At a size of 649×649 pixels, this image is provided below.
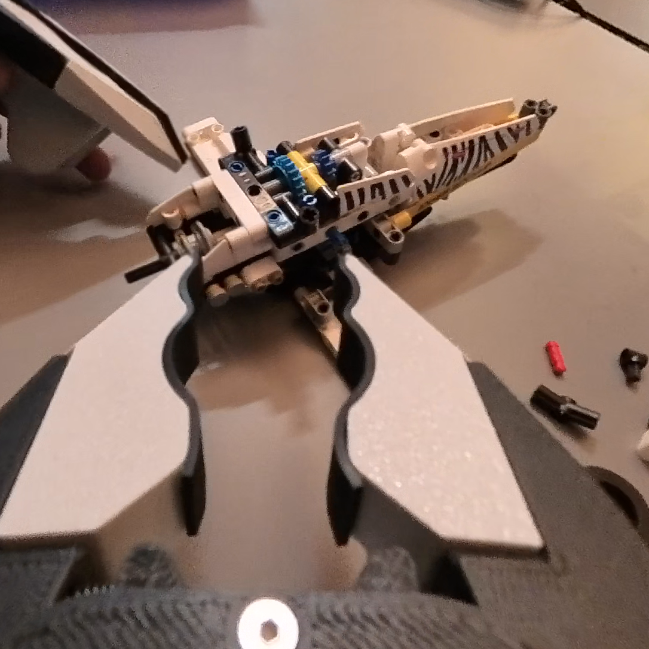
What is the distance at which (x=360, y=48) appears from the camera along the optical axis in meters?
0.38

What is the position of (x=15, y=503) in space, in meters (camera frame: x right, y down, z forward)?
(-0.043, 0.024, 0.063)

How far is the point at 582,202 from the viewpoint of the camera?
0.30 metres

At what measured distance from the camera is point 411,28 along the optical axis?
416 millimetres

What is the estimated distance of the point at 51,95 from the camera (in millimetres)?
198

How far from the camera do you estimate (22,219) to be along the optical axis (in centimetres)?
22.8

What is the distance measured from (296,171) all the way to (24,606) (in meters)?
0.16

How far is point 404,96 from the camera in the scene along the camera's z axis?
35.0 centimetres

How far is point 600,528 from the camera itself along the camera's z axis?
0.230ft

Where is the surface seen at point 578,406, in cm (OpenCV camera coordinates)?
(9.9, 3.1, 20.7)

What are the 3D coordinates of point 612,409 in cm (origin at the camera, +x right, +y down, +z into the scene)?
(11.8, 3.4, 22.1)

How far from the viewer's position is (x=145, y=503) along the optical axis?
66 millimetres

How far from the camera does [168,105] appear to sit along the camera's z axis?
0.994 ft
